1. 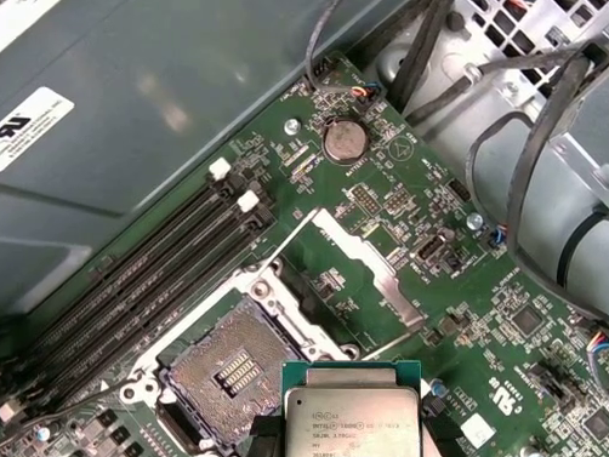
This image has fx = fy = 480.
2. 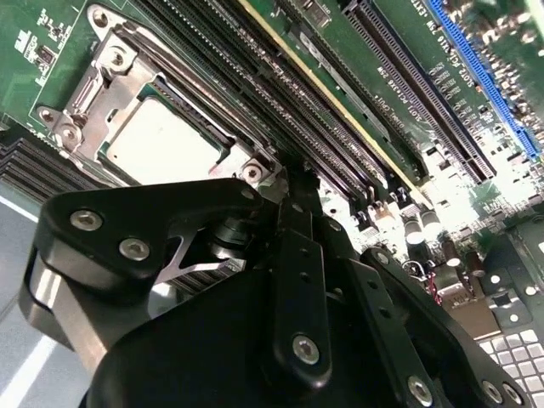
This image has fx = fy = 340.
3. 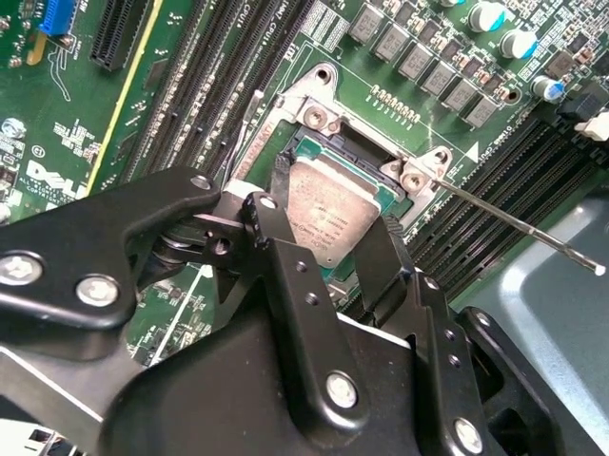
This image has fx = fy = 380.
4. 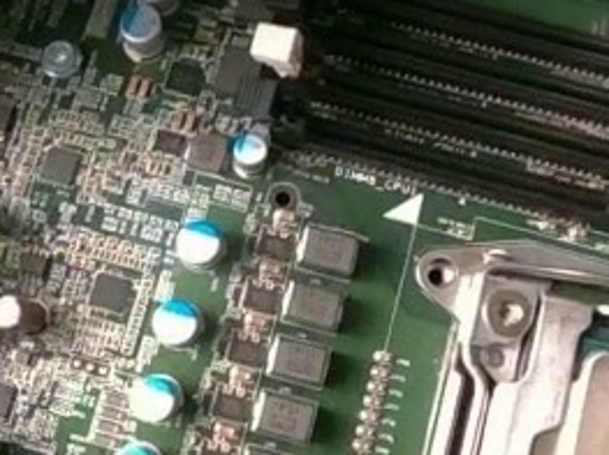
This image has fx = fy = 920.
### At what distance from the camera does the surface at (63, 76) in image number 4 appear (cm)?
17.8 cm.

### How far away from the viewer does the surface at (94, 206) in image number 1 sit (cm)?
20.5 cm.

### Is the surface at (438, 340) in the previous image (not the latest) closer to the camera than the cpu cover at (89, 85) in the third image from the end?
Yes.

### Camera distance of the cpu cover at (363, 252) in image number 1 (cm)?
23.1 cm.

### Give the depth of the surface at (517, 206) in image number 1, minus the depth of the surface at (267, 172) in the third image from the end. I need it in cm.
3.1 cm.

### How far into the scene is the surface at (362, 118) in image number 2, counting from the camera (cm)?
12.8 cm.

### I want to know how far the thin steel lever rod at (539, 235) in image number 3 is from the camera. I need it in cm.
10.2 cm.

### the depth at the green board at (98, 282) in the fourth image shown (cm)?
17.1 cm.

